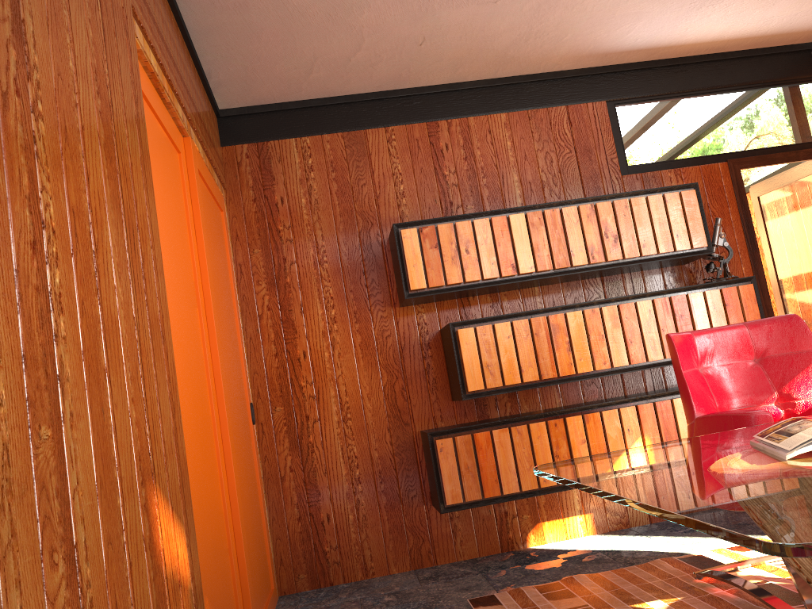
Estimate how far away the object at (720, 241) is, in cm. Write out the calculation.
Opposite edges: (716, 218), (721, 279)
True span: about 33.2 cm
Span in the image = sqrt((721 - 716)^2 + (279 - 218)^2) = 61 px
Focal length: about 700 px
Distance from the camera = focal length * true span / span in the image = 700 * 33.2 / 61 = 381.0 cm
